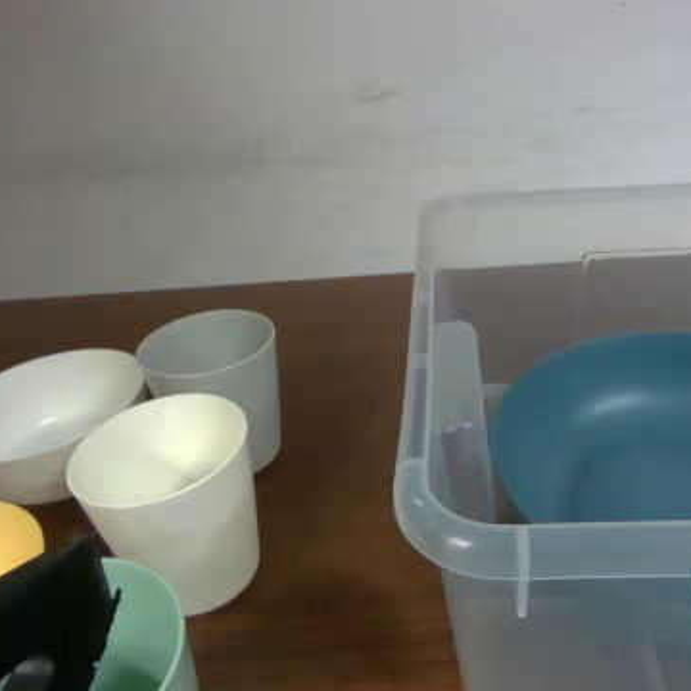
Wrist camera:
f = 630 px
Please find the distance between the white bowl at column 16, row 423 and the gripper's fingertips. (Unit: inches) The fingertips are 16.0 inches from the white bowl at column 16, row 423.
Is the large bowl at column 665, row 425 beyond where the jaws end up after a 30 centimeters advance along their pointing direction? No.
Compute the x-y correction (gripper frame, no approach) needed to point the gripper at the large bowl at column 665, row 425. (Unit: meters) In gripper coordinates, pointing the fingers straight at the large bowl at column 665, row 425 calls for a shift of 0.141 meters right and 0.120 meters down.
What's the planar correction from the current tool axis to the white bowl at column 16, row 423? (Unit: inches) To center the white bowl at column 16, row 423 on the tool axis, the gripper moves 10.3 inches left and 6.0 inches down.
